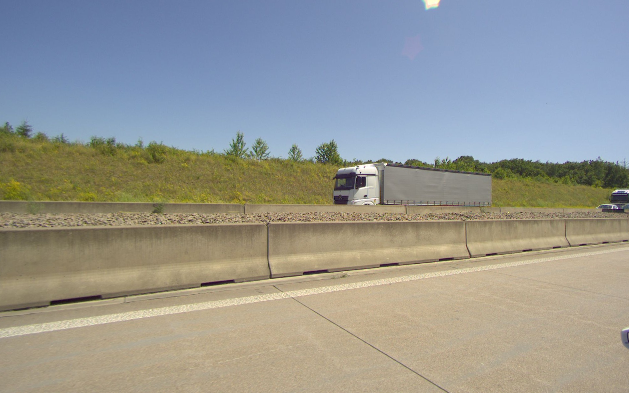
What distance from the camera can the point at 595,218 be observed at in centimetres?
1384

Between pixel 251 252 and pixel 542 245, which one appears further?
pixel 542 245

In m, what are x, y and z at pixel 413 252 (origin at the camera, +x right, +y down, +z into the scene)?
(2.48, 1.36, 8.21)

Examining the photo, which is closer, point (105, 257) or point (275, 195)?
point (105, 257)

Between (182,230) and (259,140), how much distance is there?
116 feet

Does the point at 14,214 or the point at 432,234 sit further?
the point at 432,234

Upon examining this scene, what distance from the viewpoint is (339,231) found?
7.28 metres

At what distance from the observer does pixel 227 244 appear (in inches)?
238

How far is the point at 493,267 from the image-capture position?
303 inches

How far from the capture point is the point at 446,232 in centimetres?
899

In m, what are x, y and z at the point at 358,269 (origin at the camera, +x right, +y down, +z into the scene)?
(0.95, 1.52, 7.11)

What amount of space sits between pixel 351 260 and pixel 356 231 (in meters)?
0.65

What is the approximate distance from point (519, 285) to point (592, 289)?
1154 mm

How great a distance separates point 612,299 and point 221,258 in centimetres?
651

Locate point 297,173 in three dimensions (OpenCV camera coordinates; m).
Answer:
(-1.90, -2.56, 37.62)

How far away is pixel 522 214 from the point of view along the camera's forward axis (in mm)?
13424

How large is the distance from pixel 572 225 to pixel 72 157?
3401 cm

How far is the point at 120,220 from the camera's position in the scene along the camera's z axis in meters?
6.36

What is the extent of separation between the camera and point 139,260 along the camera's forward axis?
17.2ft

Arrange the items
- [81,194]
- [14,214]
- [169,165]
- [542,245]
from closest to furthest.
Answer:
[14,214], [542,245], [81,194], [169,165]

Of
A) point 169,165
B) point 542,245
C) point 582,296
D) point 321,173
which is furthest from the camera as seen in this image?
point 321,173

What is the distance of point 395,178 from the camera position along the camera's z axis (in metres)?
24.5

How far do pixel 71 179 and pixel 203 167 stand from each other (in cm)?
1061
